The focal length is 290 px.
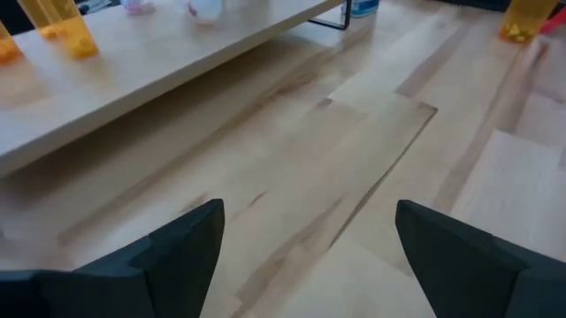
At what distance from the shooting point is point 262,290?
147 mm

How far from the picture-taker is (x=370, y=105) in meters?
0.26

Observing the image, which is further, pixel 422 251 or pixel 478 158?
pixel 478 158

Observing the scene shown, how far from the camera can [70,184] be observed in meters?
0.20

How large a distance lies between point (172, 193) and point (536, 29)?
418 millimetres

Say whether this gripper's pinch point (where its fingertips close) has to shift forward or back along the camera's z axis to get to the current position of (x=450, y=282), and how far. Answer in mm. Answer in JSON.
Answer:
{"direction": "back", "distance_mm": 34}

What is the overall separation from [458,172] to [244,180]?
0.15m

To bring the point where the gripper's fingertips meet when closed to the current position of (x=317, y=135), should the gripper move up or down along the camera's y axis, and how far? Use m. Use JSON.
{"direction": "up", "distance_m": 0.040}

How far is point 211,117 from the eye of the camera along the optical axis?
9.94 inches

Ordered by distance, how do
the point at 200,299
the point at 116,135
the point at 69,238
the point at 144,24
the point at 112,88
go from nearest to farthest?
the point at 200,299, the point at 69,238, the point at 112,88, the point at 116,135, the point at 144,24

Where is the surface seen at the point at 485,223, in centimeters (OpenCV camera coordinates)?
(11.9, 3.7, 16.9)

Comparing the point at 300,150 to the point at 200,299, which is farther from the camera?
the point at 300,150

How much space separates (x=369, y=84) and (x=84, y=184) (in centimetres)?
25.6

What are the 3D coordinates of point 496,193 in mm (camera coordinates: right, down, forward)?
(137, 21, 184)

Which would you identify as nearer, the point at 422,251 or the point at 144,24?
the point at 422,251

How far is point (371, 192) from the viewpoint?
7.42 inches

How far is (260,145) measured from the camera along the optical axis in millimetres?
224

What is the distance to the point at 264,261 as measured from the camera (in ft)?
0.52

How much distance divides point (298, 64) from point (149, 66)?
154 millimetres

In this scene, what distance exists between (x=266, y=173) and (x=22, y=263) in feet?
0.50

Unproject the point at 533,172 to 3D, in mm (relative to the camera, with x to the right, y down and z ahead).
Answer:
(170, 8, 194)

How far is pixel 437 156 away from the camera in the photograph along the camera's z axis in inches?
8.20

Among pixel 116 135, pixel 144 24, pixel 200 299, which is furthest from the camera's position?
pixel 144 24

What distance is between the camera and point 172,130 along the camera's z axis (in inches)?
9.51

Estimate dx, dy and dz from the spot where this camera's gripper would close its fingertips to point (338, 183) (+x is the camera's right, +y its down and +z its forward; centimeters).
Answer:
(2.6, -0.4, 8.5)

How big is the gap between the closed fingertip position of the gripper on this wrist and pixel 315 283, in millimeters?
60

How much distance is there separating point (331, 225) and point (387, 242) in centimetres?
3.3
